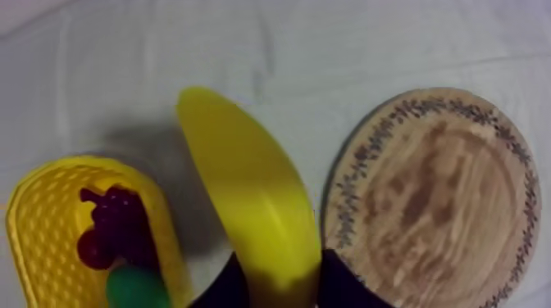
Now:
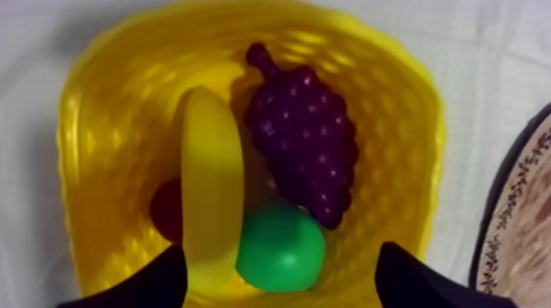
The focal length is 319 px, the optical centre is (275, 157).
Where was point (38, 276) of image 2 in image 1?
out of view
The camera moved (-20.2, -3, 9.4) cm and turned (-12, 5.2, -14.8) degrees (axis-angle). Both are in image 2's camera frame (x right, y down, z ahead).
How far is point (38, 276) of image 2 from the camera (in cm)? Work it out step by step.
In image 1: out of view, so can't triangulate
Depth ~ 27.4 cm
